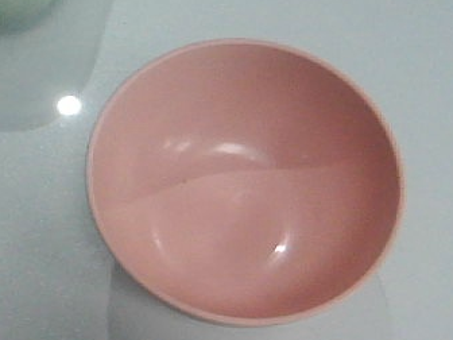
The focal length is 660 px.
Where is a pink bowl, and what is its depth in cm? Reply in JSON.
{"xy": [246, 178], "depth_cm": 33.4}
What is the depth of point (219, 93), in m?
0.336
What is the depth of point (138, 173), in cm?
33.2
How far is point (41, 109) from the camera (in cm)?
36.0
